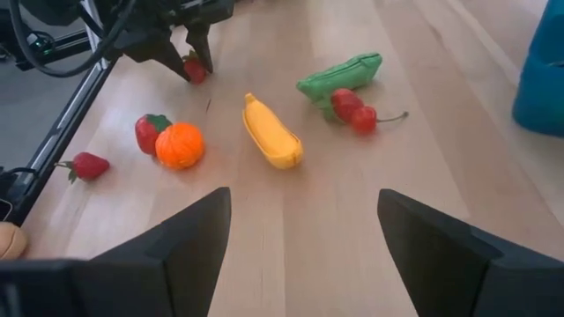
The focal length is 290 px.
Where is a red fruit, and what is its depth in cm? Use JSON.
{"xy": [152, 123], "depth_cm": 32.8}
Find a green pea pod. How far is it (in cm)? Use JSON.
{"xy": [349, 75], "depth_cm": 30.2}
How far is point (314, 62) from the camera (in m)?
0.374
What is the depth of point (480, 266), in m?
0.060
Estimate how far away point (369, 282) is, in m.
0.201
